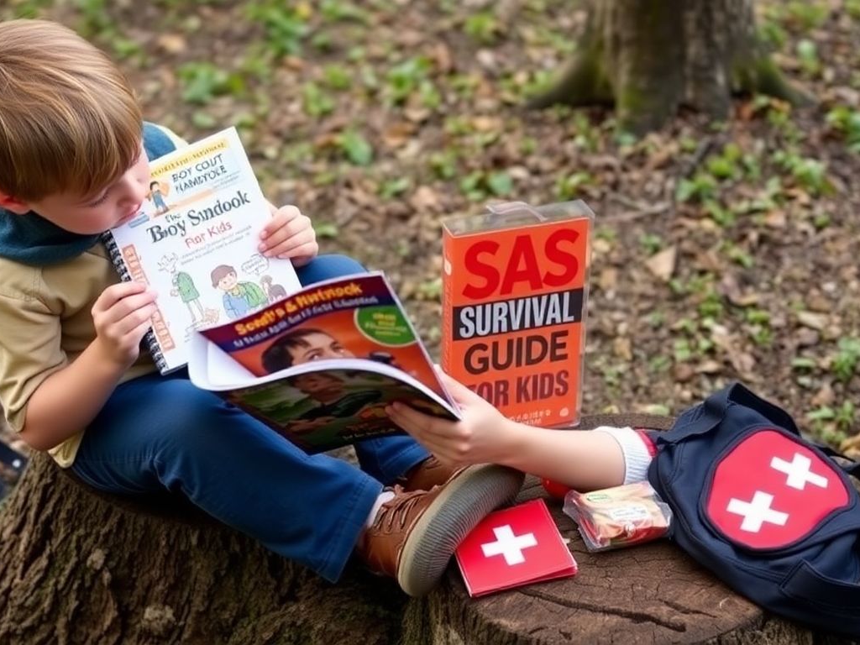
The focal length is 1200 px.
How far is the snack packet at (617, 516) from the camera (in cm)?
202.9
